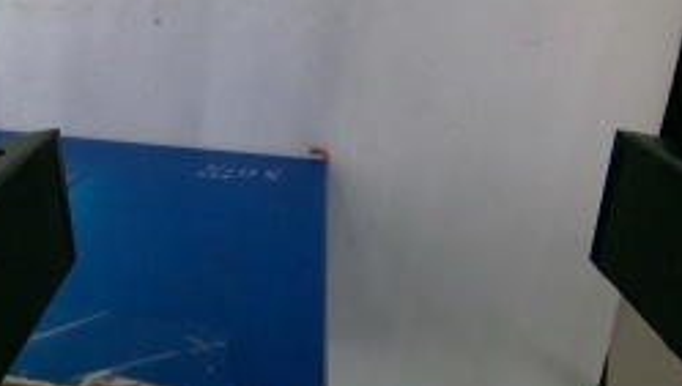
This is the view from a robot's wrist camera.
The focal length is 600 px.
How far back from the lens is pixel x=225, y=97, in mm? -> Looks like 262 mm.
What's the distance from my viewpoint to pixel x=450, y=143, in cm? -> Roughly 27.2 cm.
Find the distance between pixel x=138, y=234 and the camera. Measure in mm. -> 183 mm or so.
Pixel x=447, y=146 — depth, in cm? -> Around 27.2 cm.
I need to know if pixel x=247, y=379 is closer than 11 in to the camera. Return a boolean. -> True
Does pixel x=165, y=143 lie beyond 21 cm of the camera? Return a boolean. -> True
